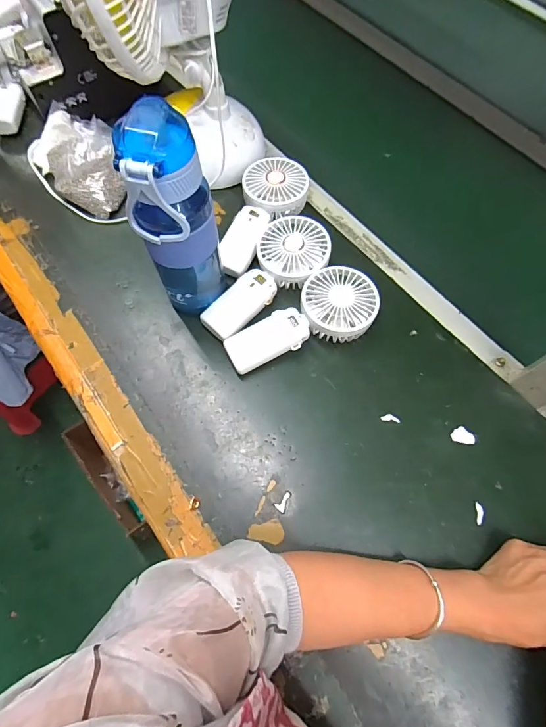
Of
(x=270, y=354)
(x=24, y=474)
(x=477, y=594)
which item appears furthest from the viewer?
(x=24, y=474)

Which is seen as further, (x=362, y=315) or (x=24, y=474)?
(x=24, y=474)

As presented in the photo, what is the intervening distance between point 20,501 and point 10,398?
0.42 m

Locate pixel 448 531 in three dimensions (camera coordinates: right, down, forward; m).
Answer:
(0.173, 0.165, 0.377)

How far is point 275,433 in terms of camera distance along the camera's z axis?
0.42m

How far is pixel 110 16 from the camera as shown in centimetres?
36.0

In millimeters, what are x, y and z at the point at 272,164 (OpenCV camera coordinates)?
(-1, -274, 527)

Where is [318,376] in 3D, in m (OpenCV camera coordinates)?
(0.053, 0.015, 0.443)

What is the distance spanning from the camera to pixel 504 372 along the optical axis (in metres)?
0.46

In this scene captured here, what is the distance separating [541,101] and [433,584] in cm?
114.2

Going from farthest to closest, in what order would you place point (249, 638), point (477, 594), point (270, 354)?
point (270, 354)
point (477, 594)
point (249, 638)

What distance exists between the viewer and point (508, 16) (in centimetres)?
90.2

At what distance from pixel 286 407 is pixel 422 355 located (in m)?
0.17

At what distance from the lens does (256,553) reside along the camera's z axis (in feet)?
0.99

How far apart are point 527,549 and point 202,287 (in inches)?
16.17

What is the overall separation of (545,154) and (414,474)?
0.62 metres

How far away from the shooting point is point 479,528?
381 mm

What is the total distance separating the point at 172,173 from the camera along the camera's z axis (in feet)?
0.97

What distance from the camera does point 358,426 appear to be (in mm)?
421

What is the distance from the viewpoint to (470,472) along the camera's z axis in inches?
15.91

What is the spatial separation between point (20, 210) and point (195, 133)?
10.67 inches

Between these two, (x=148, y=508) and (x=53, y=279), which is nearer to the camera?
(x=148, y=508)

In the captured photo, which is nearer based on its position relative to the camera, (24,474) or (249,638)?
(249,638)
